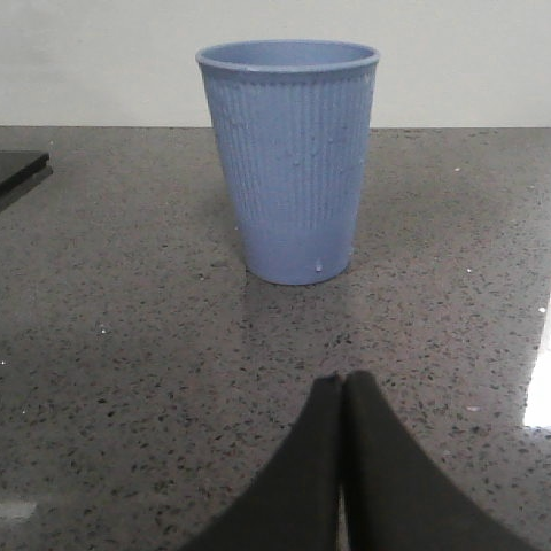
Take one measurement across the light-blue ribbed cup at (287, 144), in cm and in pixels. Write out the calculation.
Real span ≈ 12.4 cm
Edge pixels: (287, 40), (287, 284)
Span in the image = 284 - 40 = 244 px
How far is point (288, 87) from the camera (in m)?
0.224
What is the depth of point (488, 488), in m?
0.177
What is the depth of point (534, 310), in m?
0.267
